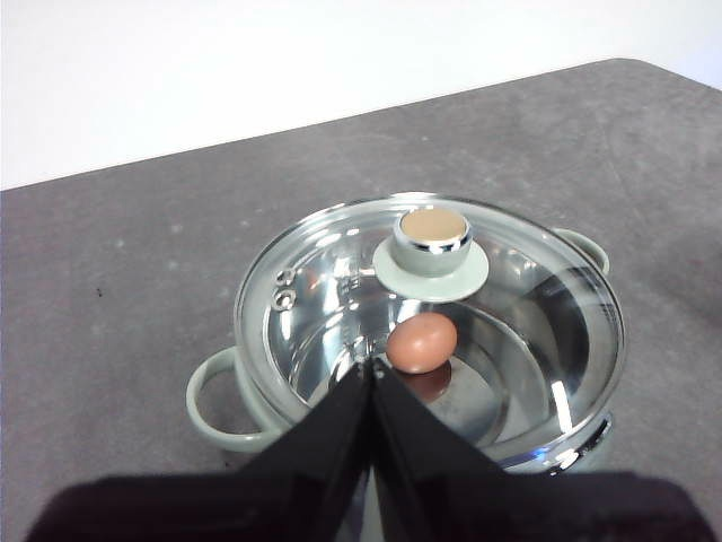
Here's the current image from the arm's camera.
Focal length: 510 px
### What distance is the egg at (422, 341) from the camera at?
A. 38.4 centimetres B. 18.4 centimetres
A. 38.4 centimetres

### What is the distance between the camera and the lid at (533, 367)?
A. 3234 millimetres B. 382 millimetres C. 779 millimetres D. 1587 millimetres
B. 382 millimetres

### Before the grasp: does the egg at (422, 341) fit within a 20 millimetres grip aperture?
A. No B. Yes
A. No

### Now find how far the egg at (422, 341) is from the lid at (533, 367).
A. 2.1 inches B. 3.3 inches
B. 3.3 inches

